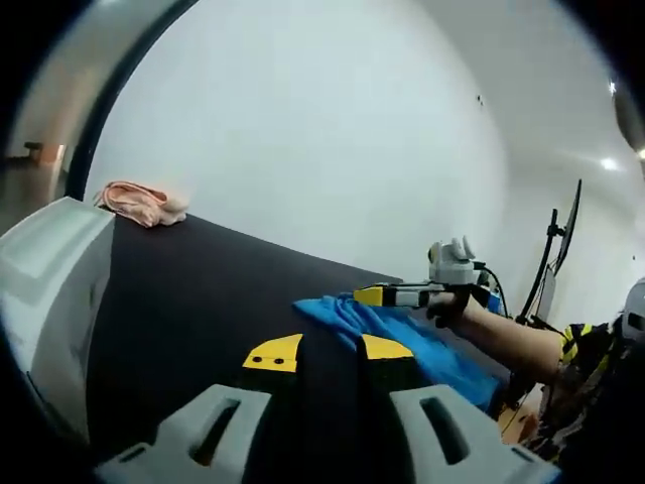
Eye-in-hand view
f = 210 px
Operator: Where along the depth axis is point [243, 268], counting from the camera? Roughly is fine.
Robot: 342 mm
Operator: closer to camera: point [202, 155] or point [401, 198]?
Robot: Point [202, 155]
Operator: I want to know how far point [382, 175] is from the camera. Roughly is fine.
Robot: 777 mm
Operator: Range to point [346, 277]? Roughly is fine.
Robot: 606 mm
